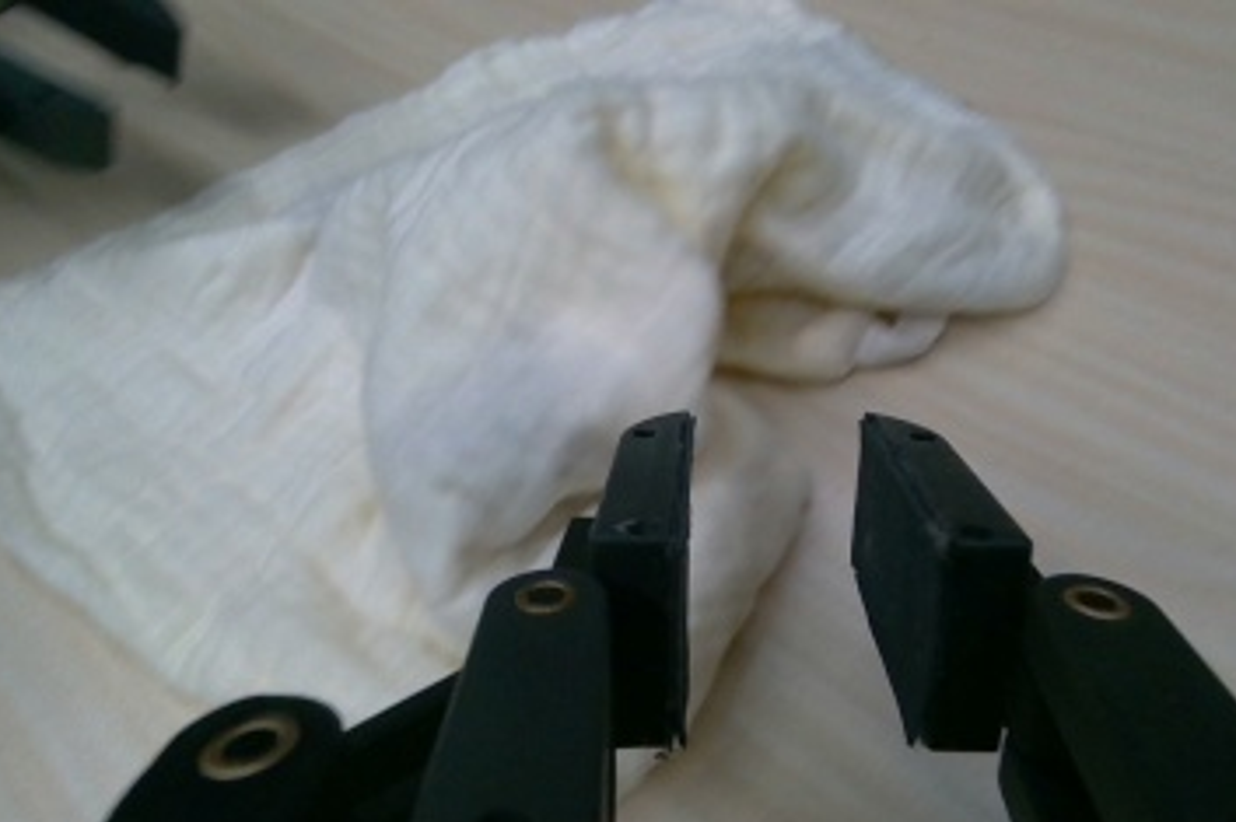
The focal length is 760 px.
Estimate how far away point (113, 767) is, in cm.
14.7
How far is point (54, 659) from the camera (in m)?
0.16
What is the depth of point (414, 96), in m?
0.24
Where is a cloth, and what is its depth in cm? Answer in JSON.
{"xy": [660, 264], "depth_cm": 14.9}
